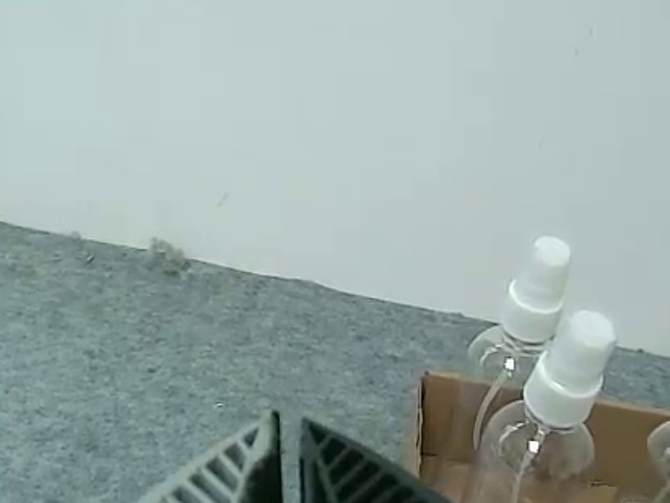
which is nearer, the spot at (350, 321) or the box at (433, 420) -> box at (433, 420)
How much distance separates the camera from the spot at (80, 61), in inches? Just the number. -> 19.3
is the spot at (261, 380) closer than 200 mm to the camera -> no
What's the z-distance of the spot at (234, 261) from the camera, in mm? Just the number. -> 535
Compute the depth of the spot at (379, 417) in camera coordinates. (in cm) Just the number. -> 40.8
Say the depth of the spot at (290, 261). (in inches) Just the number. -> 20.7
